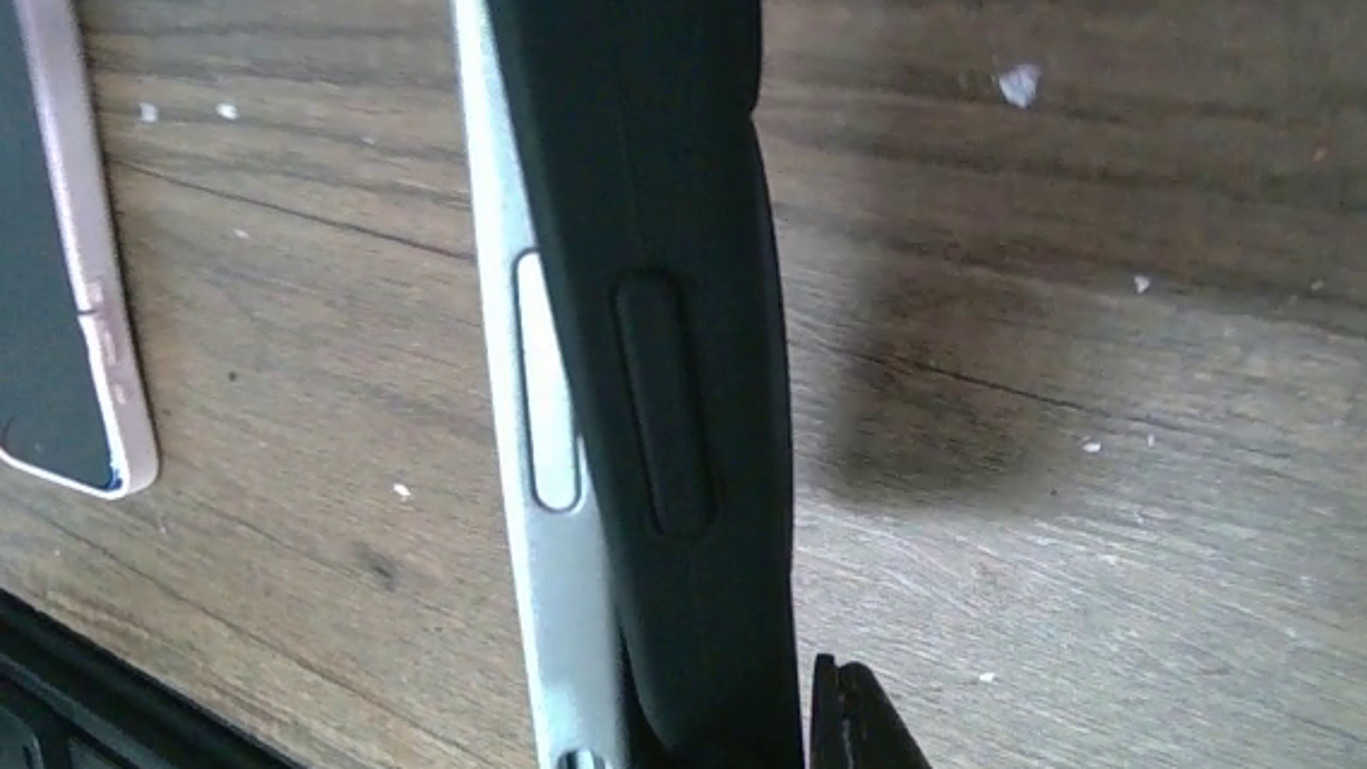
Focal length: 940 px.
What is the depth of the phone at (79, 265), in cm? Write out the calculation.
Real size ≈ 13.4 cm
Edges: (79, 39), (79, 489)
Size in pixels = 489 - 39 = 450 px
Distance = focal length · real size / size in pixels = 940 · 13.4 / 450 = 28.0 cm
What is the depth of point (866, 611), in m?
0.180
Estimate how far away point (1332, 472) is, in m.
0.136
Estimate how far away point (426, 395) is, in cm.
22.2
